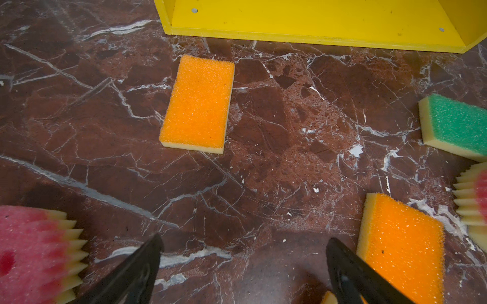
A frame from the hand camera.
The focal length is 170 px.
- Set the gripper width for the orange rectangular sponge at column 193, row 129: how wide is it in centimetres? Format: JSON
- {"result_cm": 6.8}
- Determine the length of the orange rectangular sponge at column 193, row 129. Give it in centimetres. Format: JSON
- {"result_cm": 11.5}
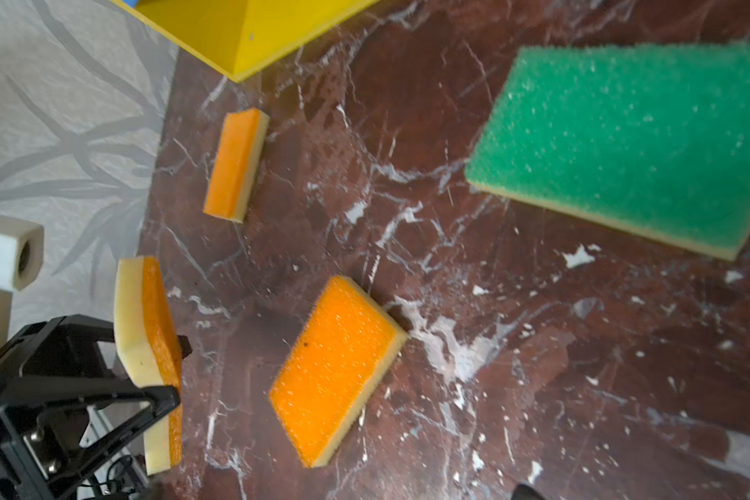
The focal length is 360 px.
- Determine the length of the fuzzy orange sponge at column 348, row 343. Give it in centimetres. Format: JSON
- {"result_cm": 11.7}
